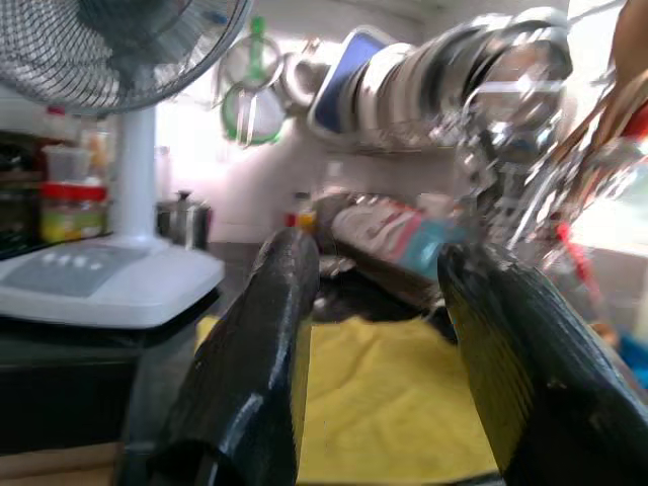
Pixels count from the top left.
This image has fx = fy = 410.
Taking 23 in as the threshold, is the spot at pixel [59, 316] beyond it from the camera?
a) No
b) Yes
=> a
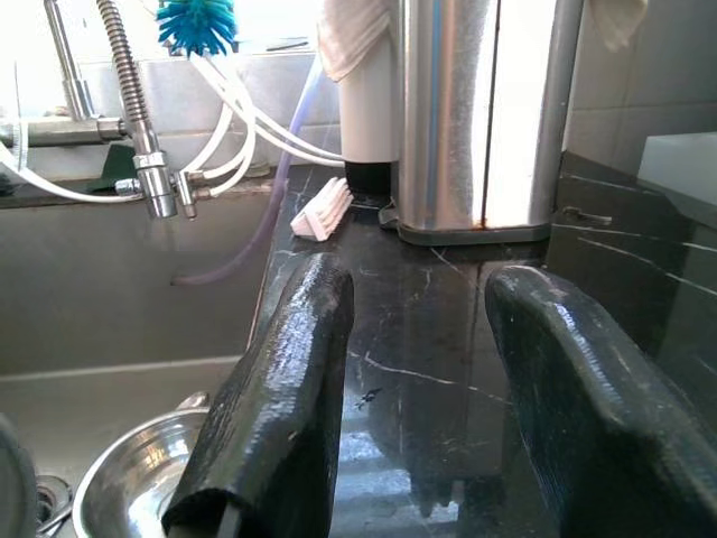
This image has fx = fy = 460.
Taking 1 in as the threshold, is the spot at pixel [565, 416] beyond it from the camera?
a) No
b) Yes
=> b
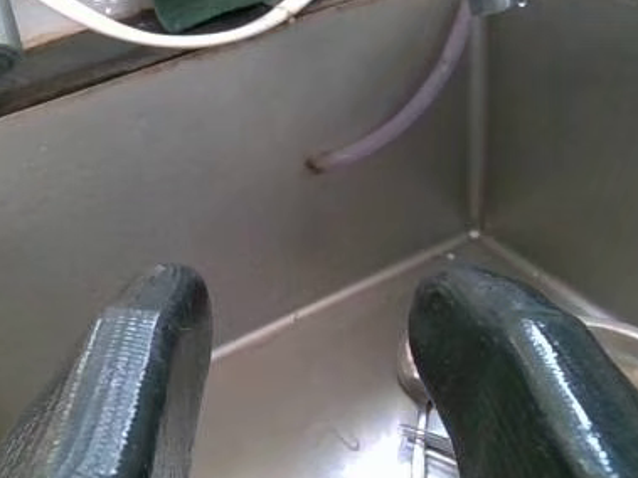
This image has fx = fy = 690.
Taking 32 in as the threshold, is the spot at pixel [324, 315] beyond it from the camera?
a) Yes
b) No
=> b
